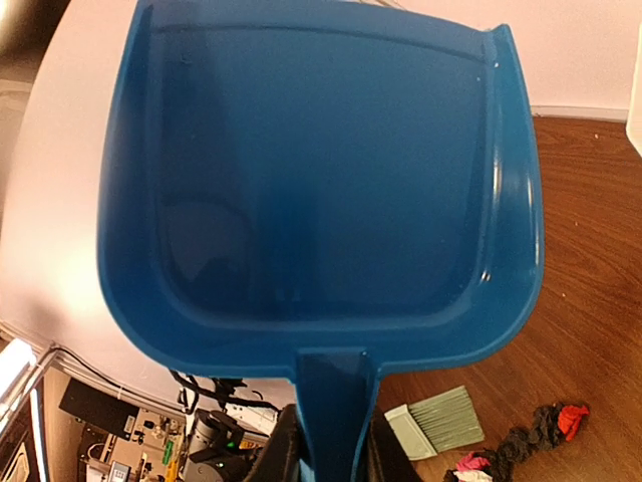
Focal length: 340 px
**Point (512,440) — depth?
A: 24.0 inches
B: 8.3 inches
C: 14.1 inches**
C

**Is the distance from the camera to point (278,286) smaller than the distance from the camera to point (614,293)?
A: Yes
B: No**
A

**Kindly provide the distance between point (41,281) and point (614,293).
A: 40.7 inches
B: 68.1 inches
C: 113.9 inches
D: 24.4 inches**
A

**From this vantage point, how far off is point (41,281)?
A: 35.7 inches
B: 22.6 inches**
B

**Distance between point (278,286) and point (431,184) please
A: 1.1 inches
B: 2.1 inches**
B

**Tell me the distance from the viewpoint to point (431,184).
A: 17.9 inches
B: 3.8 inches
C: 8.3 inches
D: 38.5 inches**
B

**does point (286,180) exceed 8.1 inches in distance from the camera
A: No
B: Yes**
A

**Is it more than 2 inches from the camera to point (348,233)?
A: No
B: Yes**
B

